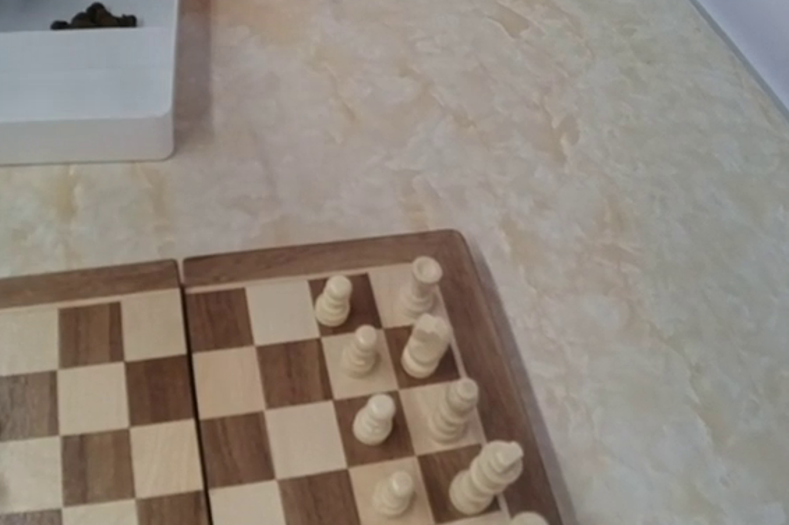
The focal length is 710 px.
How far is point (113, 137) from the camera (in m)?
0.380
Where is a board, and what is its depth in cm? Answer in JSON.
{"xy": [292, 481], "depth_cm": 28.0}
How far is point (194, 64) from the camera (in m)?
0.453
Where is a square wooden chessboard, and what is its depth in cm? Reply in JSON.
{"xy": [115, 454], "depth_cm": 27.8}
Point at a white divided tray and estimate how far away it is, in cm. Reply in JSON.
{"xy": [0, 88], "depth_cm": 42.1}
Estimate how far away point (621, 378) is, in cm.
35.2
